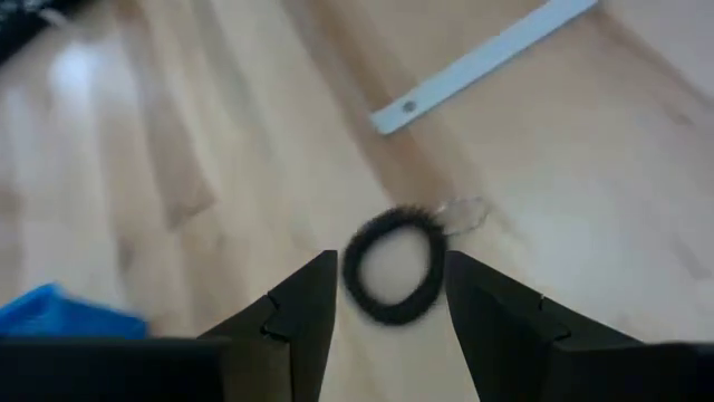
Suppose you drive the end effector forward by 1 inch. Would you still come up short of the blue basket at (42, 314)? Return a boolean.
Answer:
True
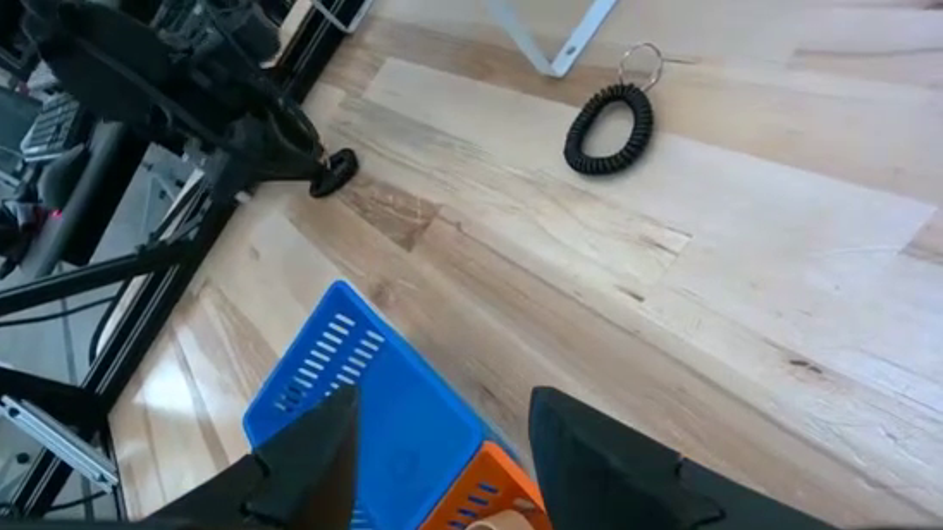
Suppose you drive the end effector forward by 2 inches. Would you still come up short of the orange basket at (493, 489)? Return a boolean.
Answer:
True
